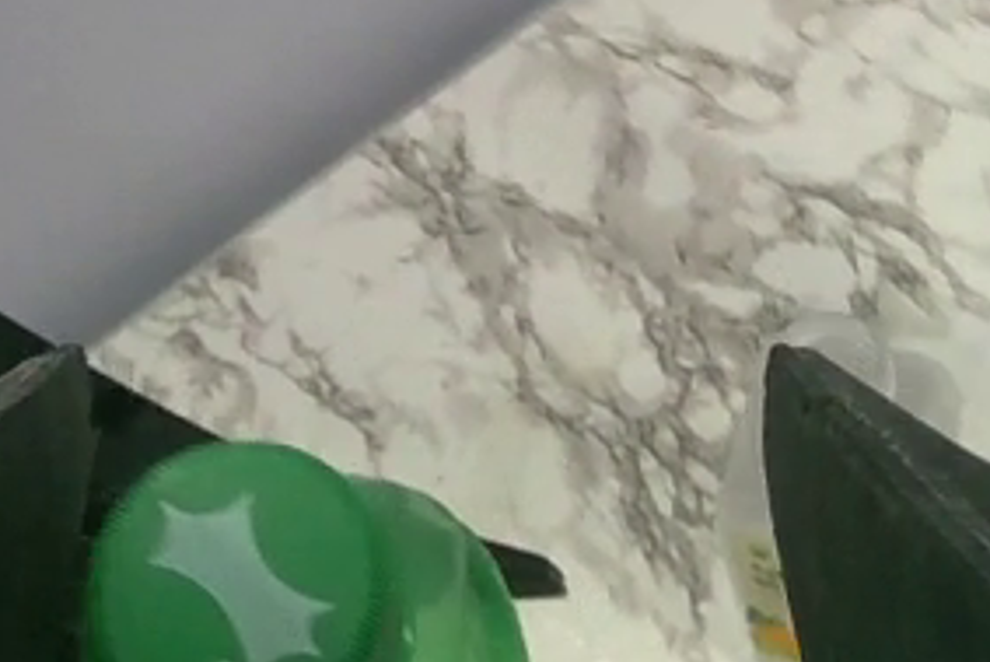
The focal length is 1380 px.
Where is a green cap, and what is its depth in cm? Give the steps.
Position in the image: (243, 628)
Opposite edges: (88, 597), (398, 619)
Size in the image = sqrt((398 - 88)^2 + (619 - 597)^2) = 311 px
True size: about 2.9 cm
Depth = focal length * true size / size in the image = 1380 * 2.9 / 311 = 12.9 cm
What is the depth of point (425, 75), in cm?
91.6
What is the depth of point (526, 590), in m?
0.236
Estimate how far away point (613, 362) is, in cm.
72.2
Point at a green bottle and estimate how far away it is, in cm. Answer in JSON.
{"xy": [306, 656], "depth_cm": 12.5}
